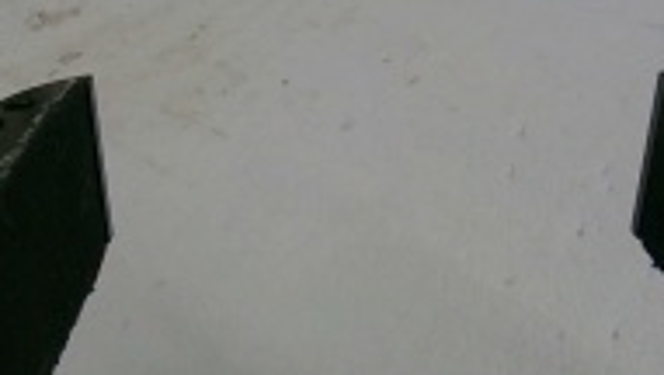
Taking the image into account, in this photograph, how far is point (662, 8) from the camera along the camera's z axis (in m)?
0.288

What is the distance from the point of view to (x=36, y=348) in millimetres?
86

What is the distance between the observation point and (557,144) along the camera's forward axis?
23.8cm

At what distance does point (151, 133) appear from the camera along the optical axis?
0.810 ft

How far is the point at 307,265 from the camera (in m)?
0.208

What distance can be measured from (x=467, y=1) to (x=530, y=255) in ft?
0.411

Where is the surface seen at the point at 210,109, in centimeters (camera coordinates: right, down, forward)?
(-4.1, -2.7, 25.4)

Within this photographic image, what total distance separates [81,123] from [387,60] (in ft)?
0.586

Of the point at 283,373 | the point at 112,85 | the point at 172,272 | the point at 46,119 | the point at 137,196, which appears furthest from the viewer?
the point at 112,85

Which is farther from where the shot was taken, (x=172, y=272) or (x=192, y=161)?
(x=192, y=161)

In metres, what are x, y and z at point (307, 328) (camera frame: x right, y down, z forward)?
(-0.006, 0.036, 0.195)

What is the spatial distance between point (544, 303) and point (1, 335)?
150mm

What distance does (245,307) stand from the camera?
0.200m

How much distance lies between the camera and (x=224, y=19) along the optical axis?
0.959 feet

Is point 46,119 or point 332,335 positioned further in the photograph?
point 332,335

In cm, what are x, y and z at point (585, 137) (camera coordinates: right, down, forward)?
(8.0, -1.6, 24.0)

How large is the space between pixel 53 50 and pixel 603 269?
0.679 ft

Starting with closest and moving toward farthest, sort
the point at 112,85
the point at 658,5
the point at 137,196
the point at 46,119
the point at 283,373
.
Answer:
the point at 46,119 → the point at 283,373 → the point at 137,196 → the point at 112,85 → the point at 658,5

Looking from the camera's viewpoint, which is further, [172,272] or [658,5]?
[658,5]

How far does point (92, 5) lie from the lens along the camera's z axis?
0.302m

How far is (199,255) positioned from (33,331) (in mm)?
126

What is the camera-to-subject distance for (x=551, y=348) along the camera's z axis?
18.9cm

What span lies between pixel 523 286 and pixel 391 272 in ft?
0.114
